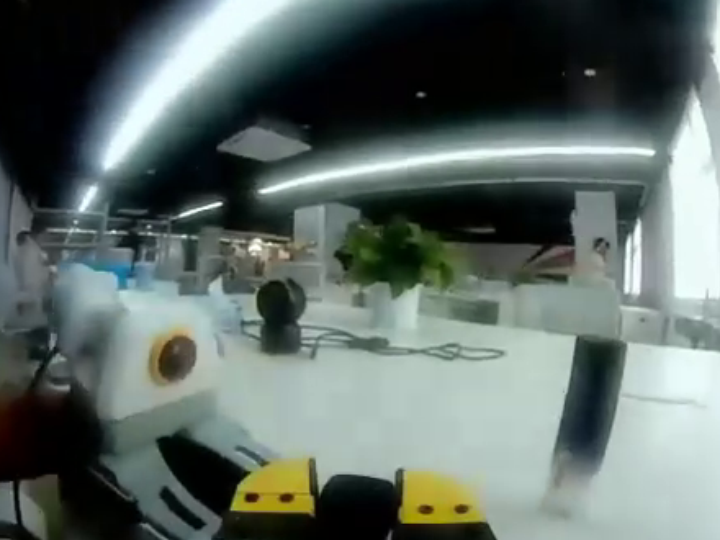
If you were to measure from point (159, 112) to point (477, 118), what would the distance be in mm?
3315

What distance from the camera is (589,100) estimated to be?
7.684ft

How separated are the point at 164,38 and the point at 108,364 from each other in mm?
2986

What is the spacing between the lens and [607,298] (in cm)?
118.2

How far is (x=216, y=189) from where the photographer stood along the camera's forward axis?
512.3 cm

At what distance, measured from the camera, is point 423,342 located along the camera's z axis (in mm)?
789

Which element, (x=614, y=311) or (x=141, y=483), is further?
(x=614, y=311)

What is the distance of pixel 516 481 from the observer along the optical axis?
0.700 feet

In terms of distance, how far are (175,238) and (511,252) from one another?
5134 millimetres

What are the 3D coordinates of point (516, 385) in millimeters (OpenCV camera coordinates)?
(237, 172, 467)

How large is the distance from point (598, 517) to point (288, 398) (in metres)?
0.35

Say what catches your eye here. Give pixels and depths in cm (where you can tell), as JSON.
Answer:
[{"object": "cable", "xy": [405, 351]}, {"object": "plant", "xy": [396, 254], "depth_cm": 92.2}]

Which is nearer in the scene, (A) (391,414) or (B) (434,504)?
(B) (434,504)

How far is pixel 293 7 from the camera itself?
1868 millimetres

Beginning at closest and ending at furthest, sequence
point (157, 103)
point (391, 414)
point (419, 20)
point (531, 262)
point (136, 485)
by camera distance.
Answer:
point (136, 485), point (391, 414), point (419, 20), point (157, 103), point (531, 262)

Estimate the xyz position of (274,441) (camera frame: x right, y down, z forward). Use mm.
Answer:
(-78, 152, 277)

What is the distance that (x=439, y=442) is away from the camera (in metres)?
0.29

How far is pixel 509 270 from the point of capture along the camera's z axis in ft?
15.92
